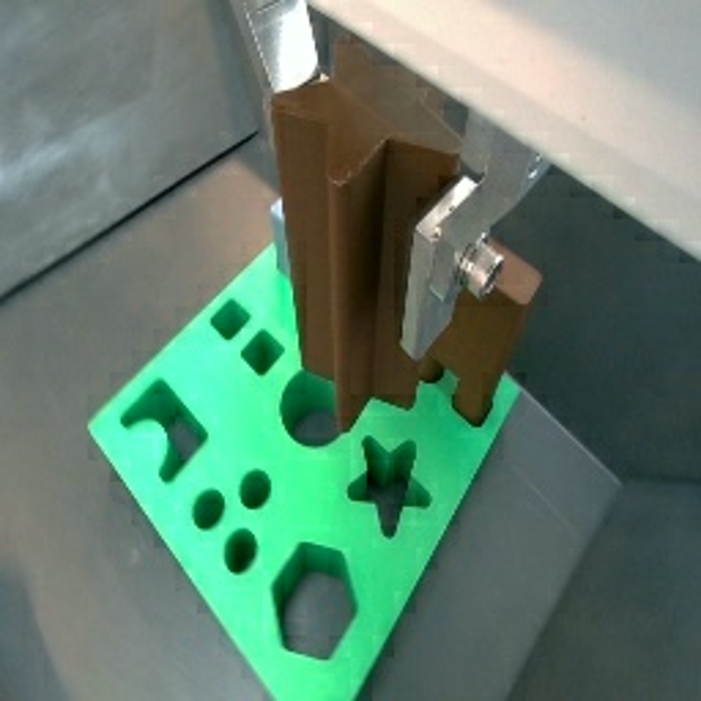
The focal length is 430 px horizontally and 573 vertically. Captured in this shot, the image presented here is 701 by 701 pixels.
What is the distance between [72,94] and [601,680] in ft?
1.97

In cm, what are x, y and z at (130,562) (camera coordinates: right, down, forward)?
(-15.9, 11.9, 31.6)

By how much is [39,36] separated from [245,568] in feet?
1.50

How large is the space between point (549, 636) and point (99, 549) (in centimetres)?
32.7

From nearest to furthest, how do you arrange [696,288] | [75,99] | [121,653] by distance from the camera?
[696,288], [121,653], [75,99]

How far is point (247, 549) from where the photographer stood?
0.967 feet

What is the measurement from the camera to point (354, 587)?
262 mm

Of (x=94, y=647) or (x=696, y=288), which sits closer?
(x=696, y=288)

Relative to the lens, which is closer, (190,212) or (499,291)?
(499,291)

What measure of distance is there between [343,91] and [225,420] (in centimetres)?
22.8

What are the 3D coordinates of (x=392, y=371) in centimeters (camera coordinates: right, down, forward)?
(2.0, 0.6, 17.4)

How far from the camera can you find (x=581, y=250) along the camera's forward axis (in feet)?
1.02

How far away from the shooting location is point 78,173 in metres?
0.46

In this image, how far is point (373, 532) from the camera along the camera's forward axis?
0.908 ft

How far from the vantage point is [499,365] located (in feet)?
0.88

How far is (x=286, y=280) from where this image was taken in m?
0.38

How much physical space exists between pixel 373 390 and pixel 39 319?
390 millimetres

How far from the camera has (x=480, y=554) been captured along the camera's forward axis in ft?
1.05

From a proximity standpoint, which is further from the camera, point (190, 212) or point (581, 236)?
point (190, 212)

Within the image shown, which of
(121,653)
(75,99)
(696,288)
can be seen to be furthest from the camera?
(75,99)

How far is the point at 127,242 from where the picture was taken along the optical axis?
465 mm

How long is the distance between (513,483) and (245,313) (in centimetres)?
24.6

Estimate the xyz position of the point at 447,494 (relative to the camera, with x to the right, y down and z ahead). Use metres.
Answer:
(0.071, 0.073, 0.289)
